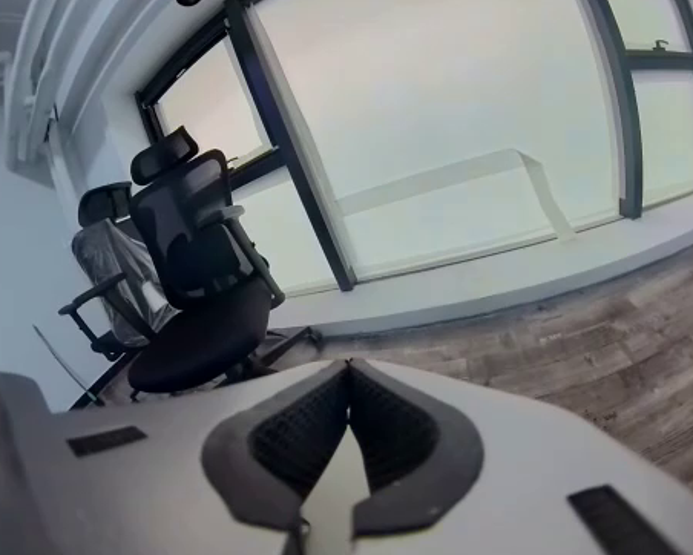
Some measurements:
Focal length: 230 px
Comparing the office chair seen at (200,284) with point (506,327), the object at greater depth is the office chair seen at (200,284).
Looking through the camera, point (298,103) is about 36.3 in away.
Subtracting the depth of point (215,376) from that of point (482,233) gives 18.7 in.
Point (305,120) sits 37.8 in from the camera.
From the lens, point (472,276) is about 38.8 in away.
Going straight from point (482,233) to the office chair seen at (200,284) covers 53.5 in.
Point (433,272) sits 45.0 in from the camera.
